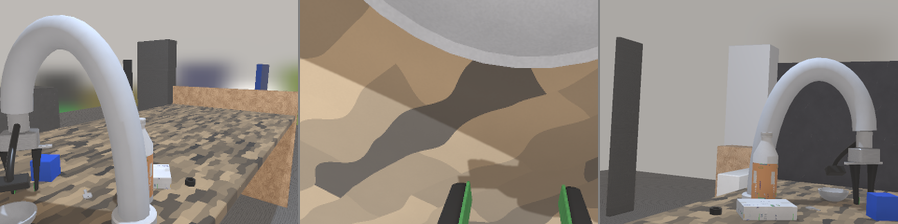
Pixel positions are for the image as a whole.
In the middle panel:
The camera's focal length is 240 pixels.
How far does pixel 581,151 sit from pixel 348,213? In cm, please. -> 15.1 cm.
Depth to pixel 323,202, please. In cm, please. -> 17.7 cm.
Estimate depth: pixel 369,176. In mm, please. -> 149 mm.
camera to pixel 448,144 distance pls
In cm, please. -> 11.9 cm.
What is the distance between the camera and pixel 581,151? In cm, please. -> 10.4 cm.
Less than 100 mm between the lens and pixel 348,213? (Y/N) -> N.
